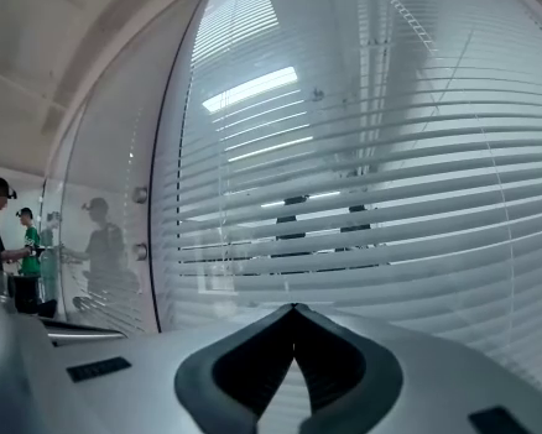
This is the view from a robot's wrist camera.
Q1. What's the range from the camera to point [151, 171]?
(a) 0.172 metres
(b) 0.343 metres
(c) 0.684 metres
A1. (b) 0.343 metres

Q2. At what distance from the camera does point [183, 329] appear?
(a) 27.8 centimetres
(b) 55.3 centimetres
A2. (a) 27.8 centimetres

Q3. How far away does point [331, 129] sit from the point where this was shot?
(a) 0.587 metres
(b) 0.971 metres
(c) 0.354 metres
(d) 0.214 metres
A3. (d) 0.214 metres

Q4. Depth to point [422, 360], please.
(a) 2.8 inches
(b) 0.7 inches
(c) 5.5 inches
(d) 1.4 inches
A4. (c) 5.5 inches

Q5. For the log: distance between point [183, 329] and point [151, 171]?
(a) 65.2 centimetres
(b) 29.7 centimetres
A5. (b) 29.7 centimetres

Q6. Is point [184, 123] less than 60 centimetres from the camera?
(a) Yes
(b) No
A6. (a) Yes

